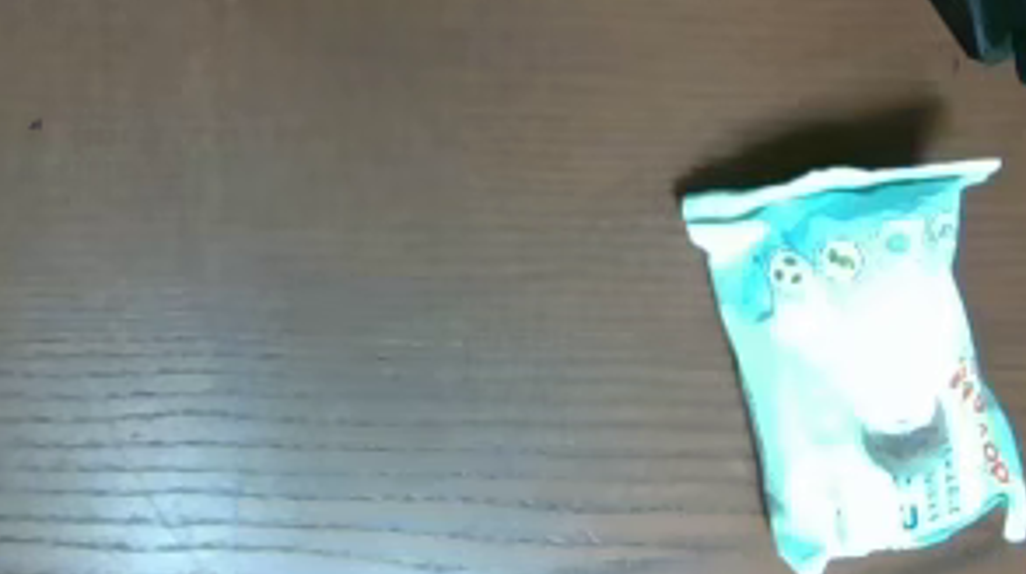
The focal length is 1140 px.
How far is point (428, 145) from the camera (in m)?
0.315
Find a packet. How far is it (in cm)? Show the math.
Location: (887, 439)
Endpoints: (836, 171), (908, 549)
Size in pixels = sqrt((908 - 836)^2 + (549 - 171)^2) = 385 px
True size ≈ 11.0 cm
Depth = focal length * true size / size in pixels = 1140 * 11.0 / 385 = 32.6 cm
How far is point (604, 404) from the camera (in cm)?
32.7
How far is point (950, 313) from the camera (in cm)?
32.5
